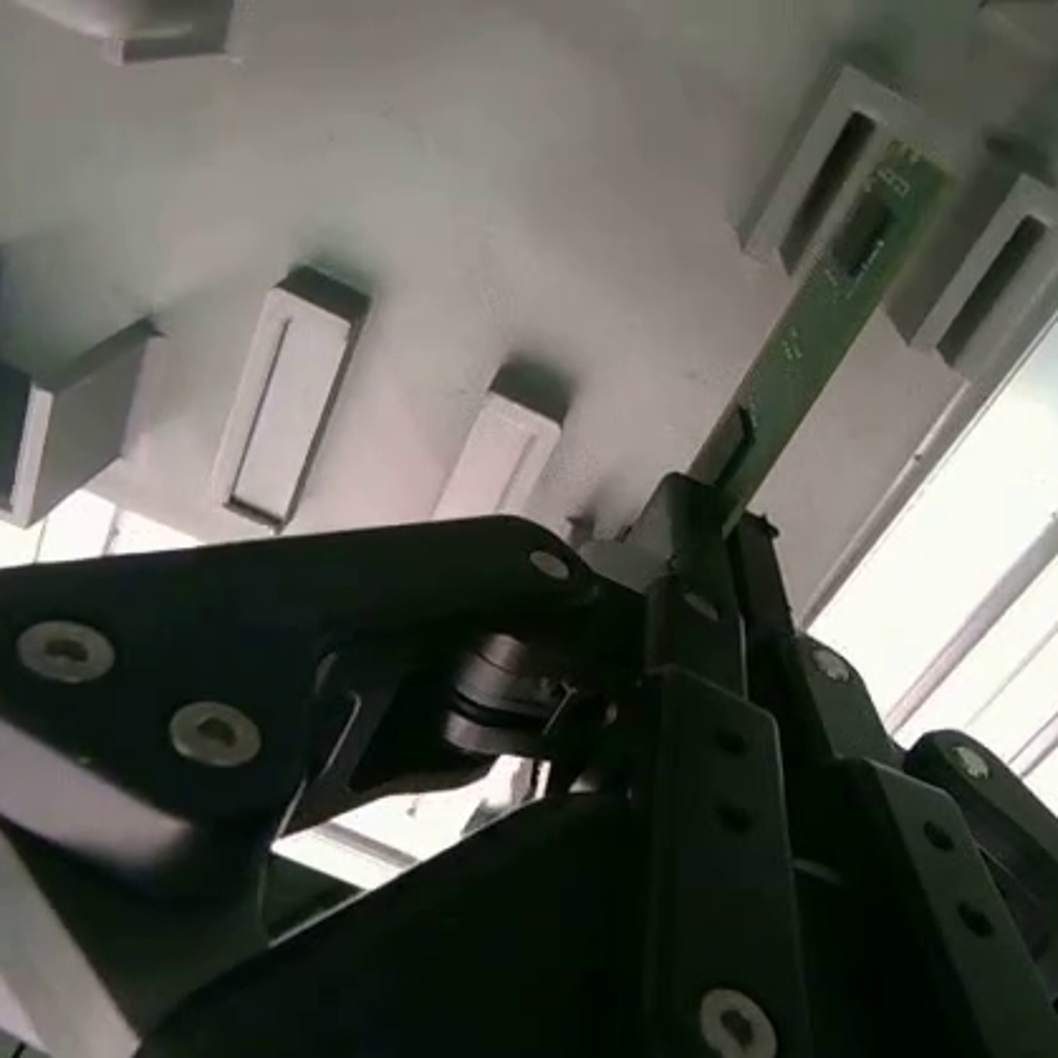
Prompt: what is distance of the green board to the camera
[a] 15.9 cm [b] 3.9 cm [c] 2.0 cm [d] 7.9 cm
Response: [a]

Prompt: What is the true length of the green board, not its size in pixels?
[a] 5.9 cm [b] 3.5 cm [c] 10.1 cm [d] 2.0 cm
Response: [a]

